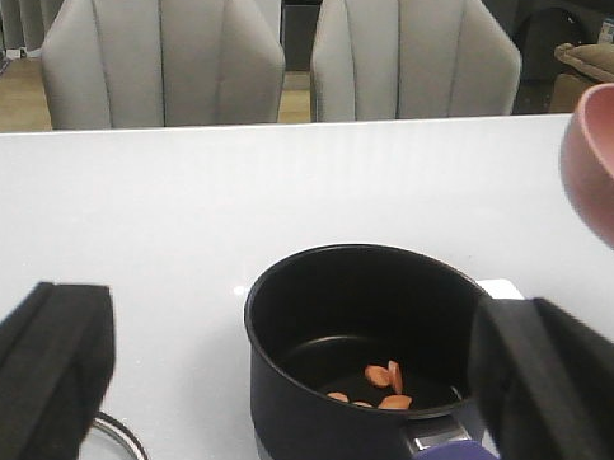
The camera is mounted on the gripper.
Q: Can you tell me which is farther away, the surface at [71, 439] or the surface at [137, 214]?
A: the surface at [137, 214]
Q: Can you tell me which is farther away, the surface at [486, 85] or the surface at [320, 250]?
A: the surface at [486, 85]
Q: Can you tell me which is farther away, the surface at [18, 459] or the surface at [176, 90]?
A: the surface at [176, 90]
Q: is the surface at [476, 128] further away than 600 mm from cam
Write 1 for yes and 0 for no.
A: 1
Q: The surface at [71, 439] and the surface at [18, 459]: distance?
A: approximately 17 mm
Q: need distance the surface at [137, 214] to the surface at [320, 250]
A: approximately 282 mm
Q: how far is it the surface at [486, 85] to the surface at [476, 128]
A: approximately 447 mm
